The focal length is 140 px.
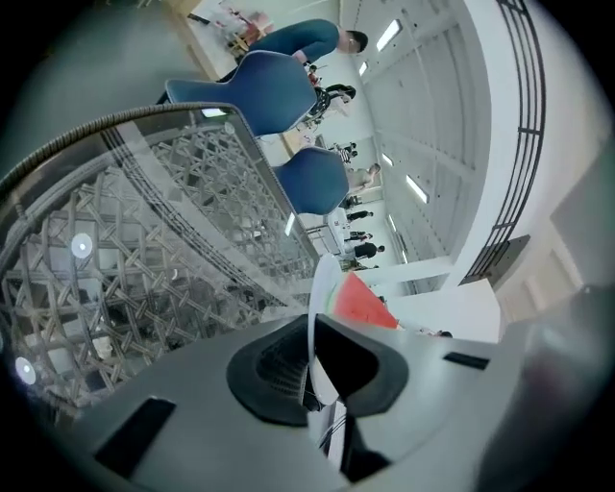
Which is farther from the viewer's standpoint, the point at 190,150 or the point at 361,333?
the point at 190,150

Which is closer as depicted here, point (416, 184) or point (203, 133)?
point (203, 133)

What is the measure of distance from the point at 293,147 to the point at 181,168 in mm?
1197

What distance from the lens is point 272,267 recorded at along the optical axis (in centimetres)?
34.5

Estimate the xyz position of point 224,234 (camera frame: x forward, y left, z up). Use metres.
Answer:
(0.232, 0.145, 0.018)

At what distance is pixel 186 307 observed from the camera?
0.493 ft

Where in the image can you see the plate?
(322, 287)

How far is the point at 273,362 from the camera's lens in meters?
0.066

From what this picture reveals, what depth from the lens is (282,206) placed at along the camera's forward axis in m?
0.427

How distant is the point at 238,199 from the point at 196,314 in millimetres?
225

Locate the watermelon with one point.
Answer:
(363, 302)

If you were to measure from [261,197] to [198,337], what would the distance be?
320 mm

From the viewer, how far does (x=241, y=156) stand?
0.973 feet

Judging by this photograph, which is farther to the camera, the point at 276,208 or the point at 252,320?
the point at 276,208

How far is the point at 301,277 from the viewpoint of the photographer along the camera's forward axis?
46.3 cm

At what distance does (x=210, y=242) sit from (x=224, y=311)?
11.2cm

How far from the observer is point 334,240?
6.769 ft

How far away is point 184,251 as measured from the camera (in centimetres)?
16.3

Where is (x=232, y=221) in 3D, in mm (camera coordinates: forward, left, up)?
(254, 142, 45)
